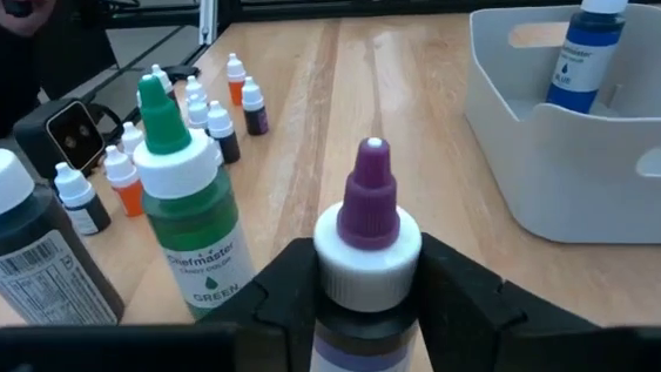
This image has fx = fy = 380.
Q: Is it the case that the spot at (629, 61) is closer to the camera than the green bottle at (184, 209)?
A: nope
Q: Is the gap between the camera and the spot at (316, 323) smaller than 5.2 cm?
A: nope
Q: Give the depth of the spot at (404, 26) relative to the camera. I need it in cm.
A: I'd estimate 56 cm.
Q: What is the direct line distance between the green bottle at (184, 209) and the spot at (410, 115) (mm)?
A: About 252 mm.
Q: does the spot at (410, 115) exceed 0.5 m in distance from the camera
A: nope
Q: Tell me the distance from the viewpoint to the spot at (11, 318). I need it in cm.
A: That's 19 cm.
